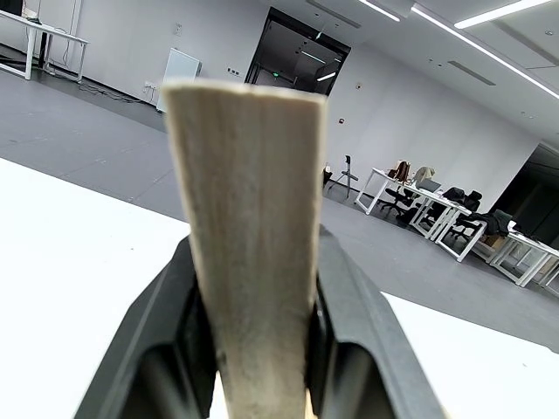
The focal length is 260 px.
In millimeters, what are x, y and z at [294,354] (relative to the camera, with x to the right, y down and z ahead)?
(5, 34, 65)

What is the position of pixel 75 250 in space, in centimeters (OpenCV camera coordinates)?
(-23.7, 4.0, 31.9)

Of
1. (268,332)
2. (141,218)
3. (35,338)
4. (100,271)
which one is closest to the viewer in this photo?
(268,332)

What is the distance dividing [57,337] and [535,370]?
76.4 centimetres

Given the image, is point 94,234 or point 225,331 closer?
point 225,331

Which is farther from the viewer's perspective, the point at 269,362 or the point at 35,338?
the point at 35,338

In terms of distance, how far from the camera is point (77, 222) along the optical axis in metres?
0.362

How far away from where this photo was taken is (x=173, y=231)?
16.97 inches

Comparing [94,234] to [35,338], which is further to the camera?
[94,234]

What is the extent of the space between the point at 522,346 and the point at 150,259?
774mm

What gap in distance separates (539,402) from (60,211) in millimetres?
789

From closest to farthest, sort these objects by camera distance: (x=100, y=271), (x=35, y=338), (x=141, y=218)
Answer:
(x=35, y=338) → (x=100, y=271) → (x=141, y=218)

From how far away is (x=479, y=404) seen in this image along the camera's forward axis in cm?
36.3

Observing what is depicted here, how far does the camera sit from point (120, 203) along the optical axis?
437 millimetres

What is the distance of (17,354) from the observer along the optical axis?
0.200 m

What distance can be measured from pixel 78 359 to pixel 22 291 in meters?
0.095

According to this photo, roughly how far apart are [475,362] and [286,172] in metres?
0.586

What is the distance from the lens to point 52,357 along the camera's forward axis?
210 mm

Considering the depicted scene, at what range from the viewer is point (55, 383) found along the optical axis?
0.195 meters

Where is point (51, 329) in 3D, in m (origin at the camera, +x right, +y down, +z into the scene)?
(-0.192, 0.098, 0.228)

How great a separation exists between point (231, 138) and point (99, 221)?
41.2cm

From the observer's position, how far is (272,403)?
7.3 cm

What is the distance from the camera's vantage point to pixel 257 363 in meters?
0.067
